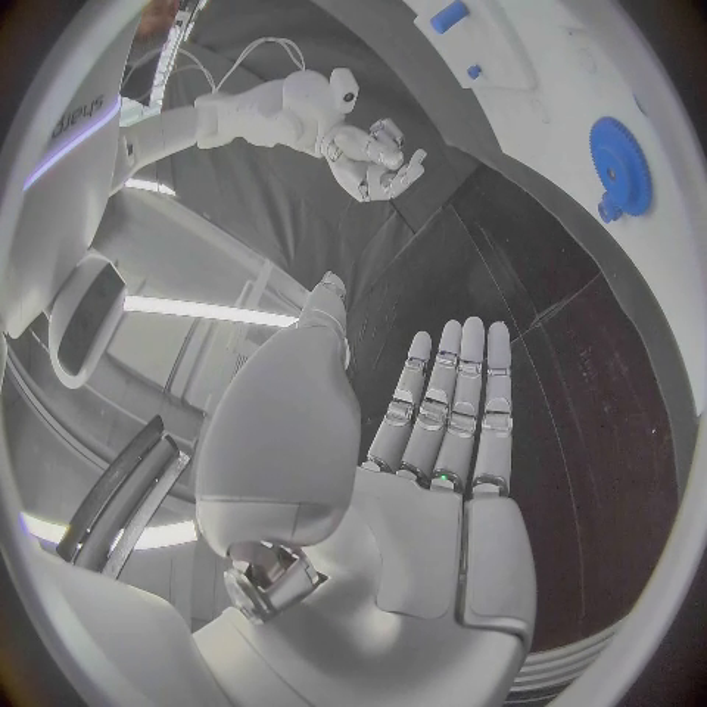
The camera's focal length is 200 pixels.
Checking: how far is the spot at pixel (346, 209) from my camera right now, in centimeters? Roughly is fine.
around 120 cm
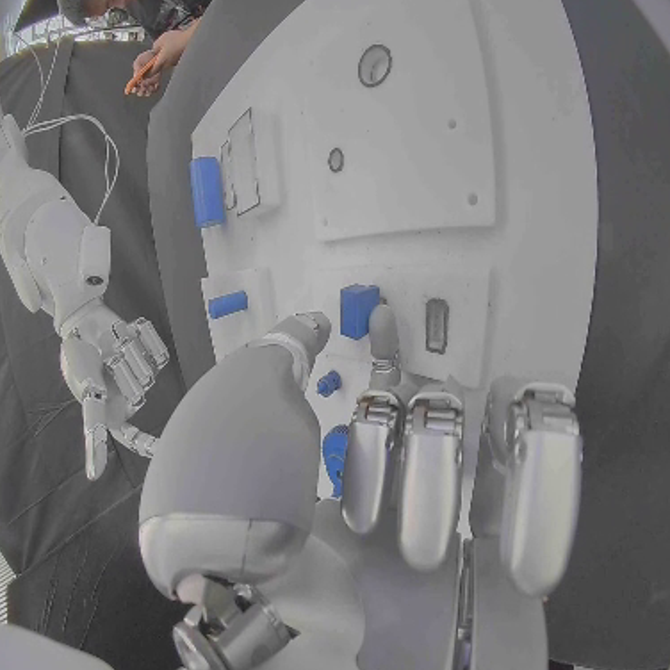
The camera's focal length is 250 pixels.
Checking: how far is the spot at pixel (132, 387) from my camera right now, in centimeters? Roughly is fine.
around 18 cm
